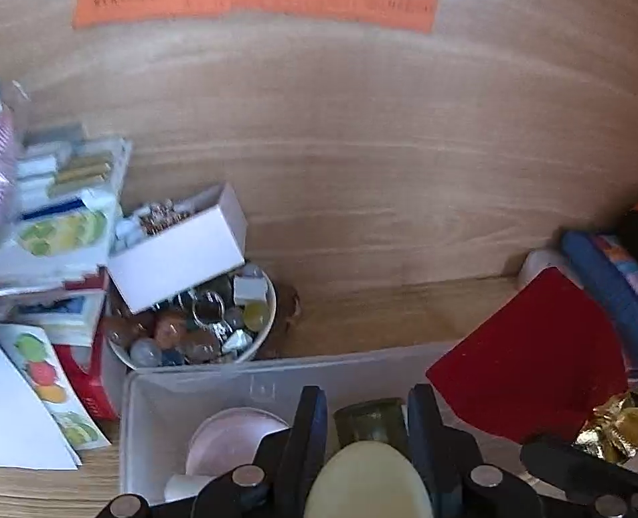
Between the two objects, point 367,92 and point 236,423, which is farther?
point 367,92

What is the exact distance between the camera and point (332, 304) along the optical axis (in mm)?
331

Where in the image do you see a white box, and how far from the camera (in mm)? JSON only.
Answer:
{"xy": [179, 250], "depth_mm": 200}

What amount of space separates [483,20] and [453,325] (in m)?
0.236

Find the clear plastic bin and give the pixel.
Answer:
[209, 391]

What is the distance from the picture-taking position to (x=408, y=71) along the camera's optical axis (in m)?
0.236

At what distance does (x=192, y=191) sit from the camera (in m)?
0.258

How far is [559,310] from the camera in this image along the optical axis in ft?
0.477

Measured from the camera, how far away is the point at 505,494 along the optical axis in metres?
0.062

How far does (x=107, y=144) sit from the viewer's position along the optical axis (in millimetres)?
213

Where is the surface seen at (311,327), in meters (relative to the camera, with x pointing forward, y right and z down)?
(0.309, -0.006, 0.052)

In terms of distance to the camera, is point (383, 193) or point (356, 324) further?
point (356, 324)

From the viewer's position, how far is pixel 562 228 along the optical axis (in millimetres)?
354

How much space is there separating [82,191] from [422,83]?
206 mm

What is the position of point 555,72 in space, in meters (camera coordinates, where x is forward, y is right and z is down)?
(0.246, 0.169, -0.144)

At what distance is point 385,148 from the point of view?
10.59 inches

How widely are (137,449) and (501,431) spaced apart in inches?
5.92

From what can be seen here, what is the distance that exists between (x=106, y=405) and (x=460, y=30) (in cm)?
30.9
